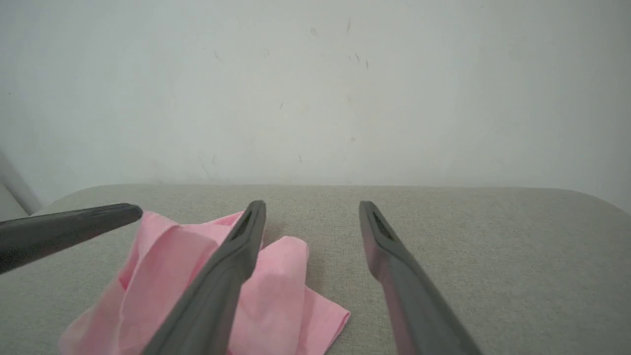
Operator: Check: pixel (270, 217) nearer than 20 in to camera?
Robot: yes
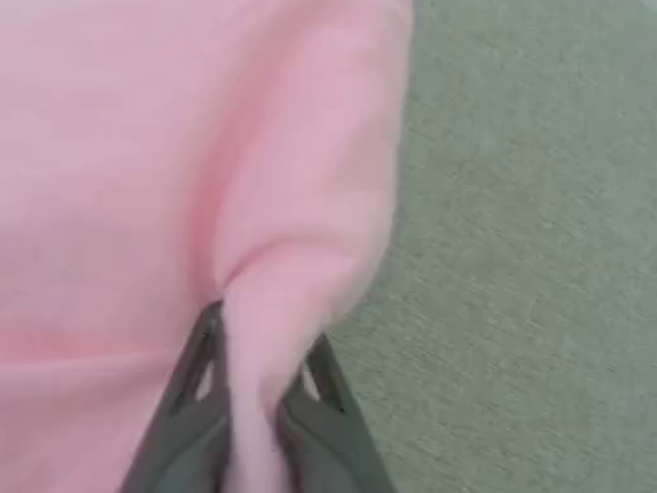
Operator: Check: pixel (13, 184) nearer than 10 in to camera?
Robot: yes
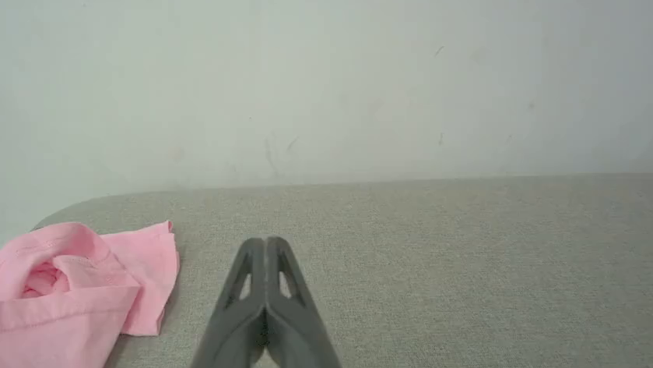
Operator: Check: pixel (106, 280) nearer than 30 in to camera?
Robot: yes
